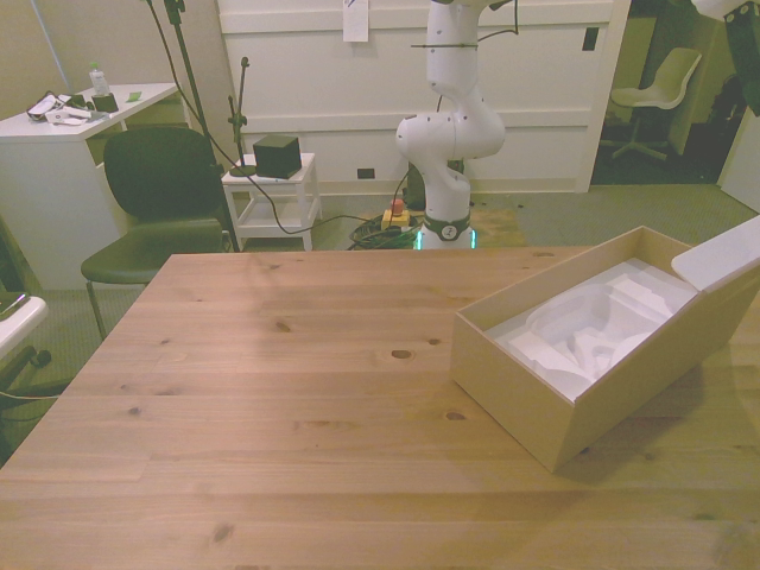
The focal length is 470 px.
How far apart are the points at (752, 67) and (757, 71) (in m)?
0.007
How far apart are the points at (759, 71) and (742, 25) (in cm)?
4.8
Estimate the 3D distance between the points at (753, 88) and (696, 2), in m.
0.10
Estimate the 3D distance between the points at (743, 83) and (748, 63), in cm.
1.8
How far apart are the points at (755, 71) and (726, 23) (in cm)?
5.7
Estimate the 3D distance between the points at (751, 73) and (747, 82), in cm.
0.8
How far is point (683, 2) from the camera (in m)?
0.62
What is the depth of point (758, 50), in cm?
43.4
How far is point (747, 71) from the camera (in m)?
0.45
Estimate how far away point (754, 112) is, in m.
0.45
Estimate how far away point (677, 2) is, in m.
0.63
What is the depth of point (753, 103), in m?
0.45
